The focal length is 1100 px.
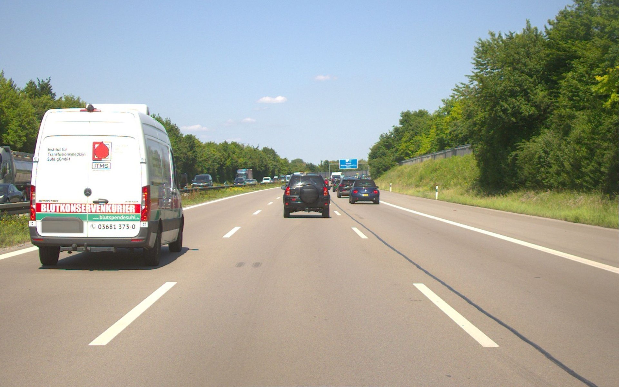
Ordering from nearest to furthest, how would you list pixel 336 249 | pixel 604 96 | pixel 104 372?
pixel 104 372 < pixel 336 249 < pixel 604 96

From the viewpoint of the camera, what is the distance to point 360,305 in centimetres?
1303

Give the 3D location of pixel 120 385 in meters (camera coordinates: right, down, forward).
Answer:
(-1.36, 1.41, 8.02)

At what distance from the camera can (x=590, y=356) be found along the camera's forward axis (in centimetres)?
952

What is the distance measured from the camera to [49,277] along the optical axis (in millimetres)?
16368

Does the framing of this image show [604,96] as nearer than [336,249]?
No

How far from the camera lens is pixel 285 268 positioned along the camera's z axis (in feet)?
60.5

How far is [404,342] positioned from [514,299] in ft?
13.7

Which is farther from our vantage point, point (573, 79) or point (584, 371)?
point (573, 79)

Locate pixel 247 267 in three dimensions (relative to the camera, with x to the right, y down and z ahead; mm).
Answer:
(-1017, 1308, 18573)

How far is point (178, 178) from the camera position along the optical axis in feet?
66.7

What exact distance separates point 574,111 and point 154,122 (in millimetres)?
41613

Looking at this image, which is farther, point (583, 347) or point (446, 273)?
point (446, 273)

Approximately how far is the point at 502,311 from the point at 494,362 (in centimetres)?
360

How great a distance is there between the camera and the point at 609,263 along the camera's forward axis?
19852 millimetres

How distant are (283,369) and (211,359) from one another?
831mm

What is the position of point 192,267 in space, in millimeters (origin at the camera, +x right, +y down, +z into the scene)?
(-1912, 1292, 18396)

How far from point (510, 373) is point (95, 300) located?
6378 mm

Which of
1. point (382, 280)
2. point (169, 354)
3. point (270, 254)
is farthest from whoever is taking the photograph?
point (270, 254)

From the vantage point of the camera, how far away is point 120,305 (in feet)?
42.3

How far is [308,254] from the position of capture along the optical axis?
70.7 ft

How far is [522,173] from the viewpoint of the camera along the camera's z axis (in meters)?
69.3

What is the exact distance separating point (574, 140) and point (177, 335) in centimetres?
4888
